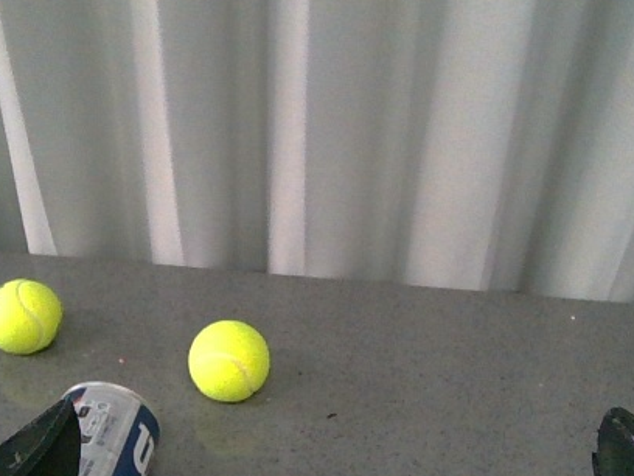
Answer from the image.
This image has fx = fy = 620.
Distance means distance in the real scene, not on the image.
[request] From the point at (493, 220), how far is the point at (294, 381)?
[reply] approx. 11.2 in
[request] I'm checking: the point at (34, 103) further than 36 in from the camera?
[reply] no
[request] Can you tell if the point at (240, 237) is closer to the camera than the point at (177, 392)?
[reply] no
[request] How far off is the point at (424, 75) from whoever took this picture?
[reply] approx. 24.8 in
